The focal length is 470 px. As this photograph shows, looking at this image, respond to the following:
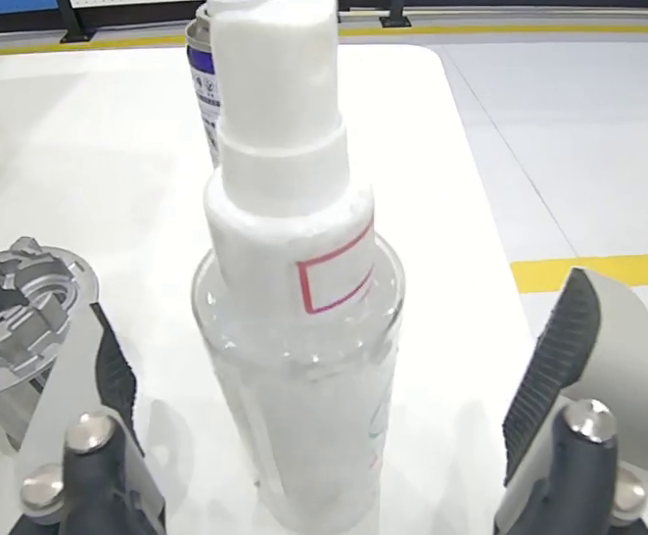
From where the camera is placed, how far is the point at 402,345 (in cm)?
18.4

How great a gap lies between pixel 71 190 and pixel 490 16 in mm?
2306

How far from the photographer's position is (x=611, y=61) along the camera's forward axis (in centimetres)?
170.8

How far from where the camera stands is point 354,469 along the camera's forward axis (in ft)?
0.399

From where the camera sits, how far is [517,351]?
0.590ft

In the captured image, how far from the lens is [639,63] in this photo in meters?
1.695

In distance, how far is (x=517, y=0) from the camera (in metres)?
2.168

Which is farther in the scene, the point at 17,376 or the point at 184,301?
the point at 184,301

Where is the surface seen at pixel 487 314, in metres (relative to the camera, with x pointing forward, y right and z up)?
(0.192, 0.066, -0.021)

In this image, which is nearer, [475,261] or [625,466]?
[625,466]

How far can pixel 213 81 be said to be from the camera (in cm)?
17.7

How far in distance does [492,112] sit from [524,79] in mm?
268

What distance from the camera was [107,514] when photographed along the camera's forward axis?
7.1 centimetres

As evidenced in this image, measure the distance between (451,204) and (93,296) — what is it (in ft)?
0.548

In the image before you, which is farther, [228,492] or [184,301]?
[184,301]

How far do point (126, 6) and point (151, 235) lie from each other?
96.08 inches

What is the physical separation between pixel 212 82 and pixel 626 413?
0.165 meters

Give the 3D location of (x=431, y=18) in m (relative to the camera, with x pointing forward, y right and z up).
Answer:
(2.080, 0.477, 1.126)

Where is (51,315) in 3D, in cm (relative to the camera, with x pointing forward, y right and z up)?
(13.1, -7.4, -1.3)

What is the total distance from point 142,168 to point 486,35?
2.039 meters

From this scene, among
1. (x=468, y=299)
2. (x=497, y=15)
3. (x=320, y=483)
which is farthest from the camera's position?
(x=497, y=15)

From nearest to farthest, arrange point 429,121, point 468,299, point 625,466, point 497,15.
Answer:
point 625,466
point 468,299
point 429,121
point 497,15

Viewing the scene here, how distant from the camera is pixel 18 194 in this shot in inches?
10.29
